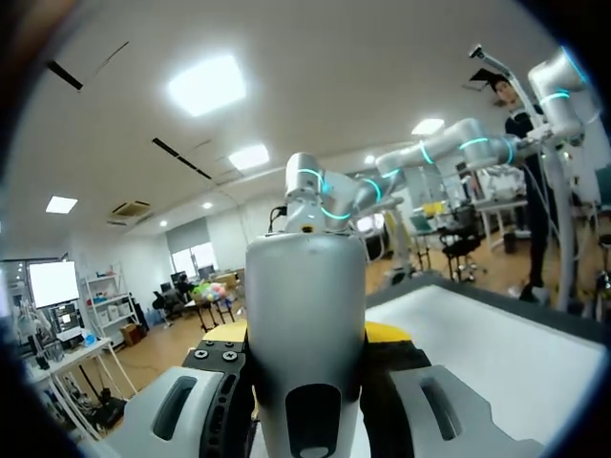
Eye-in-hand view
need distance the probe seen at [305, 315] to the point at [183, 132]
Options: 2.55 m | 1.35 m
2.55 m
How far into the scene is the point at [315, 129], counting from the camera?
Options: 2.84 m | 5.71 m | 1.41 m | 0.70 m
2.84 m
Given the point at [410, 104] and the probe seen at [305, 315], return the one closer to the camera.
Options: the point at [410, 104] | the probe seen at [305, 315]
the probe seen at [305, 315]
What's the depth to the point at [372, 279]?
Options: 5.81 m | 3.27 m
3.27 m
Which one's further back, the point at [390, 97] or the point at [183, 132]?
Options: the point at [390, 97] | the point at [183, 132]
the point at [390, 97]
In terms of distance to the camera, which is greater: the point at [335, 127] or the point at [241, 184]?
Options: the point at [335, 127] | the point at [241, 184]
the point at [241, 184]
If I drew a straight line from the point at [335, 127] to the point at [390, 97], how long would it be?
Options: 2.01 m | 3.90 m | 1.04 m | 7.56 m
1.04 m
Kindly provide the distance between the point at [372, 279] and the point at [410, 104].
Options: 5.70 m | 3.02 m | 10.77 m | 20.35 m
3.02 m
